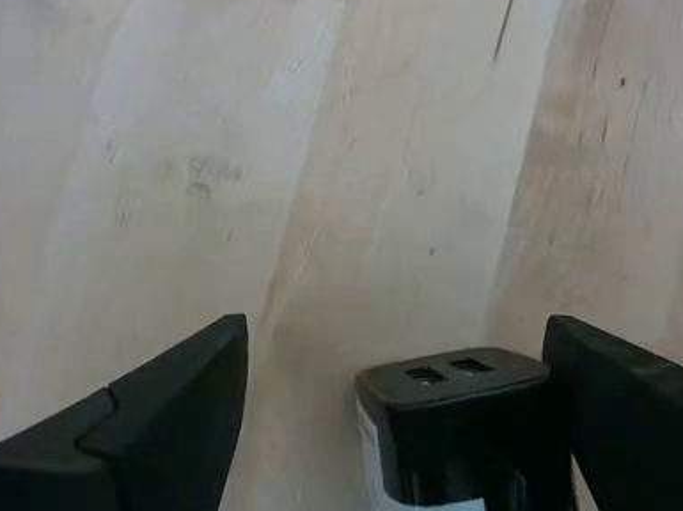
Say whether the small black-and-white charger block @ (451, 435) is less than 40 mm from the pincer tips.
Yep
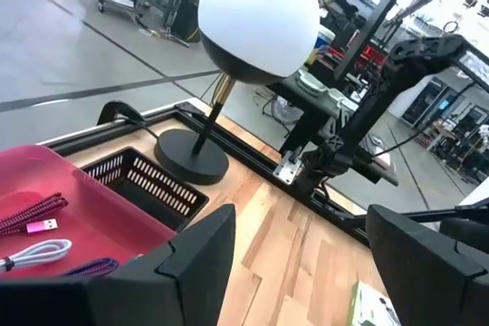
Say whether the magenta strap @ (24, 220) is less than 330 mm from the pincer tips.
Nope
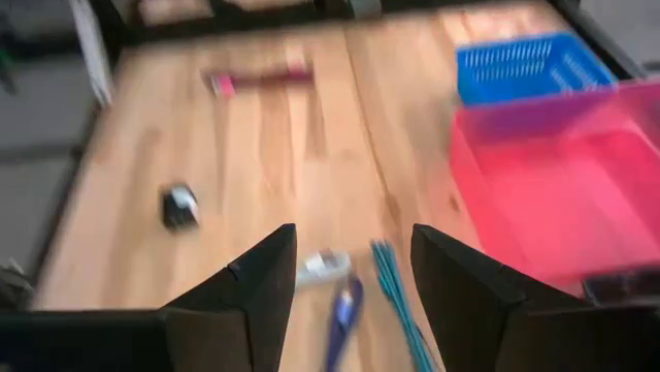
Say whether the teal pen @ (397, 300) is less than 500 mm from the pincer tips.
Yep
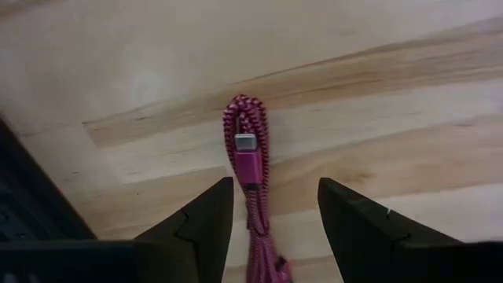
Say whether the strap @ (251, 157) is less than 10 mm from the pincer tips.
Nope
